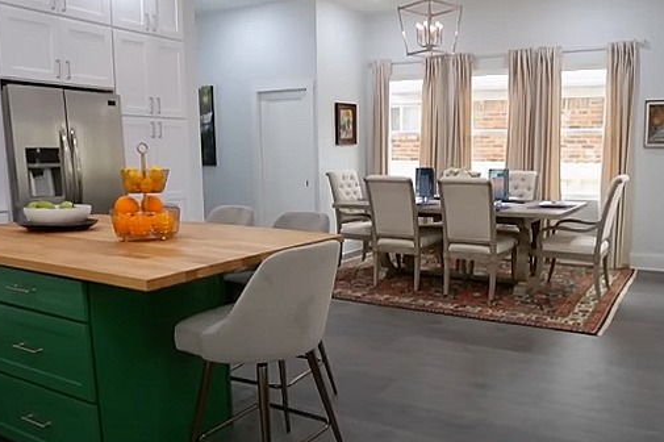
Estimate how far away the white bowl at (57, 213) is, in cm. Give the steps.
Endpoints: (23, 216), (91, 214)
Physical size ≈ 31.8 cm
Size in the image = √((91 - 23)² + (216 - 214)²) = 68 px
Focal length ≈ 580 px
Distance = focal length × physical size / size in the image = 580 × 31.8 / 68 = 271.2 cm
